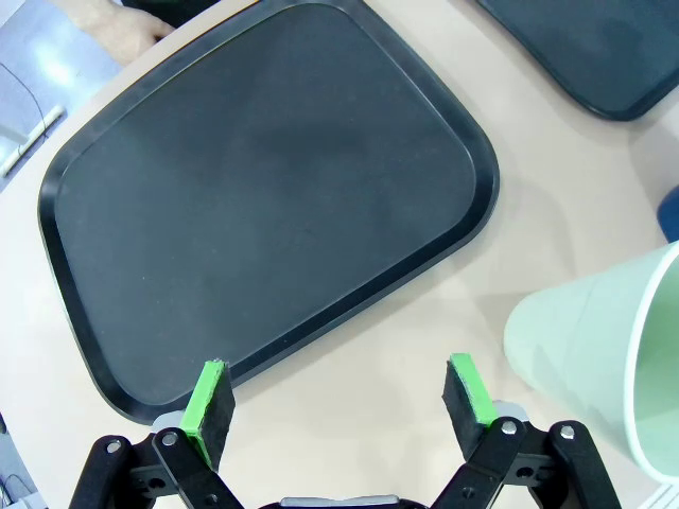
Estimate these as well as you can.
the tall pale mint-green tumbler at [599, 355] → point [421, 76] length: 232 mm
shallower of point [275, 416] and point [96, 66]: point [275, 416]
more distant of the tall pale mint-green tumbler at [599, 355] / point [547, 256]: point [547, 256]
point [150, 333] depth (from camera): 264 mm
